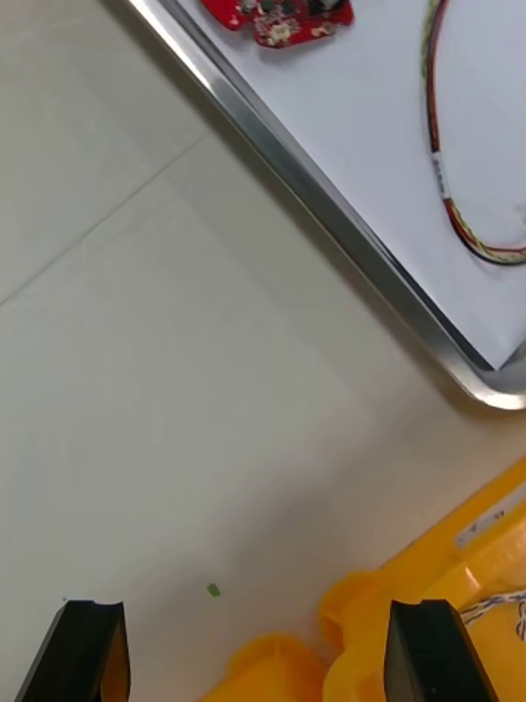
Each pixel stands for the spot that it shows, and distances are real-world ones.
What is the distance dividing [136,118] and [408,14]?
147 mm

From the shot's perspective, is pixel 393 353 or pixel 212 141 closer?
pixel 212 141

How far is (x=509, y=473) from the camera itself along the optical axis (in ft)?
1.052

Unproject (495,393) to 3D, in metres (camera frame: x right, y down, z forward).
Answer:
(0.117, 0.022, 0.295)

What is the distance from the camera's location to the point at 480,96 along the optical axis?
29.5 cm

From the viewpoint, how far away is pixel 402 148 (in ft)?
0.974

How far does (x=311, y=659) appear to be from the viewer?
0.323 meters

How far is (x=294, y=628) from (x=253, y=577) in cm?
3.9

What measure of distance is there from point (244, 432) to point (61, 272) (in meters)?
0.126

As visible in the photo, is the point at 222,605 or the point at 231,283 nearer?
the point at 231,283

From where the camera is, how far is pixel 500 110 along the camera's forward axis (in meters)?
0.297

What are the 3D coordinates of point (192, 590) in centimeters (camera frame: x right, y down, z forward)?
(-3.9, 13.1, 32.2)

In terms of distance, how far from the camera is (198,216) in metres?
0.296

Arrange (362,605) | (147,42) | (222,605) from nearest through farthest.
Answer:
(147,42)
(362,605)
(222,605)

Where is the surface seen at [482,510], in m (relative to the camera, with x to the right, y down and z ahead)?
(0.114, 0.083, 0.305)

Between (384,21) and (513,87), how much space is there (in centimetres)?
7.5

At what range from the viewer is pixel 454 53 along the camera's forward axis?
29.2 centimetres

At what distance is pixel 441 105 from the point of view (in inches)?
11.61

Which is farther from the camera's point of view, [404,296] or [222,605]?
[222,605]

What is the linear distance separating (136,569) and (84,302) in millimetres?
147

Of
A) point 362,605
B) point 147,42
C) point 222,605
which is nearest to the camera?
point 147,42

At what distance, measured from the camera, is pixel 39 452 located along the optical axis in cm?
30.7

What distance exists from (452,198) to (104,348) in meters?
0.197
